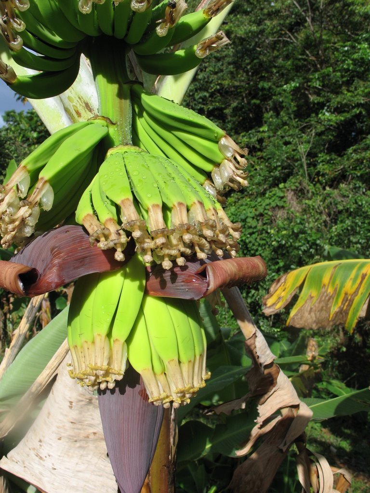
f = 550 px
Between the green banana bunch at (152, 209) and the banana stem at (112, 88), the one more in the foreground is the green banana bunch.
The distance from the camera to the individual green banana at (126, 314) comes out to 67cm.
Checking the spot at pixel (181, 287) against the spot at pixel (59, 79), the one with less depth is the spot at pixel (181, 287).
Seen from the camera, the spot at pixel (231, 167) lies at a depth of 71cm.
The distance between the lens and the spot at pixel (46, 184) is 66cm.
